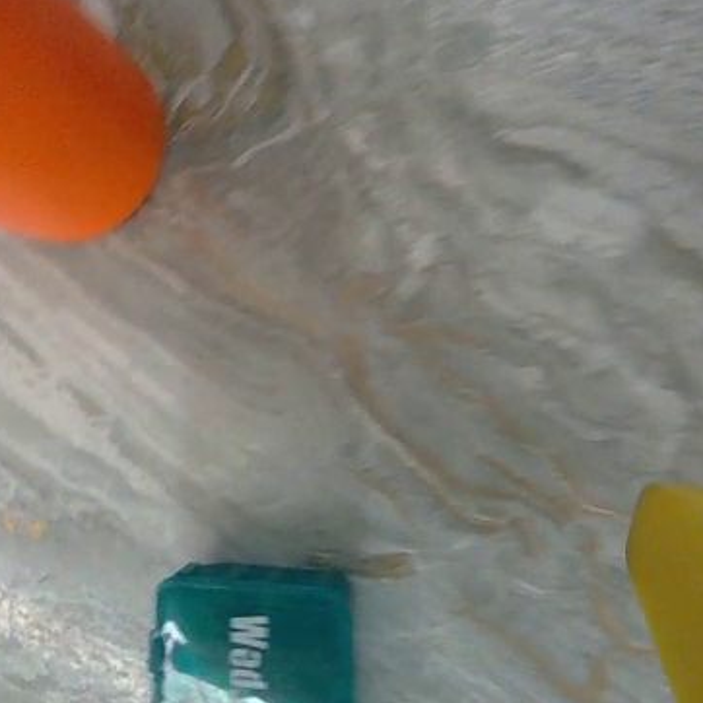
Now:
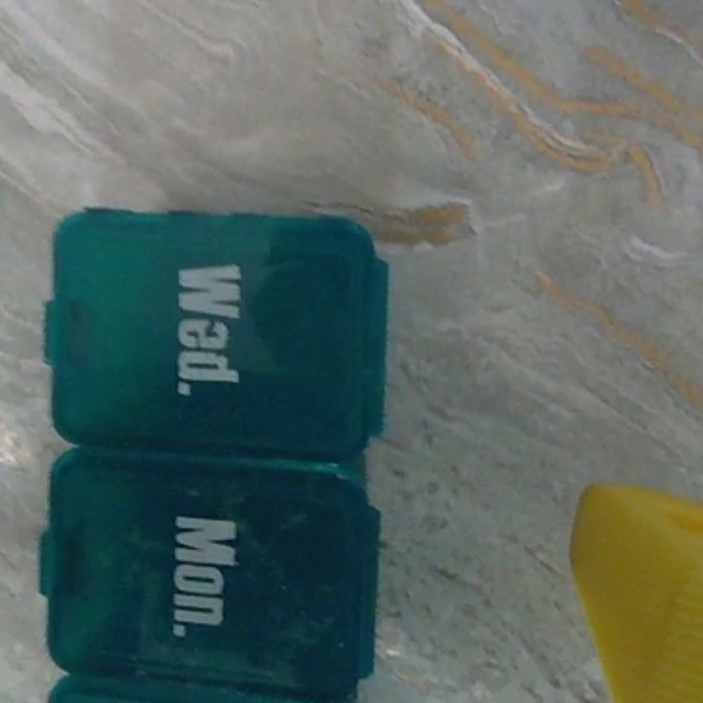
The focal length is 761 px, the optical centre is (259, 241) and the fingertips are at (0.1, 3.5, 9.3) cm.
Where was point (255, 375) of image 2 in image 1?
[278, 687]
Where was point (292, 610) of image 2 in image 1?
out of view
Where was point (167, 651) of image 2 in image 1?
out of view
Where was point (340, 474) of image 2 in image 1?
out of view
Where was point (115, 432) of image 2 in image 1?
out of view
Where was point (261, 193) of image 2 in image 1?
[280, 540]
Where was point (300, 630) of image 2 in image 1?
out of view
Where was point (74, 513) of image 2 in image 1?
out of view
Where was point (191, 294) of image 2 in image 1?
[238, 632]
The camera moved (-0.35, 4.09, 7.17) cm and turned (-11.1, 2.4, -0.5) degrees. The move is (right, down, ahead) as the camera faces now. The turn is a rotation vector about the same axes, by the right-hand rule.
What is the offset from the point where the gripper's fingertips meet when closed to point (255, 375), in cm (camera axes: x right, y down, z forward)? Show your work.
Same point in image 1: (278, 687)
Lens distortion: small
With the camera's turn undone = (278, 687) rotated by (11.1, -2.4, 0.5) degrees = (243, 507)
Parallax in y = 507 - 375 = 132 px
Pixels from centre = 507 - 241 = 266 px
Depth = (focal length · move down - pixels from centre · move ahead) / parallax = (761 · 4.09 - 266 · 7.17) / 132 = (3112.49 - 1907.22) / 132 = 1205.27 / 132 = 9.1 cm
Right of the camera = (x - centre x) · depth / focal length = (255 - 259) · 9.1 / 761 = 0.0 cm
Down from the camera = (y - centre y) · depth / focal length = (375 - 241) · 9.1 / 761 = 1.6 cm
Offset = (right, down, depth) - fingertips = (0.0, 1.6, 9.1) - (0.1, 3.5, 9.3) = (-0.1, -1.9, -0.2) cm
Between the fingers? no
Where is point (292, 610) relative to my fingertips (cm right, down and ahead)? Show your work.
Same point in image 1: out of view, so can't triangulate
Depth by eye ≈ 8.8 cm
Right of the camera = (x - centre x) · depth / focal length = (292 - 259) · 8.8 / 761 = 0.4 cm
Down from the camera = (y - centre y) · depth / focal length = (610 - 241) · 8.8 / 761 = 4.3 cm
Offset = (right, down, depth) - fingertips = (0.4, 4.3, 8.8) - (0.1, 3.5, 9.3) = (0.3, 0.8, -0.5) cm
Between the fingers? yes
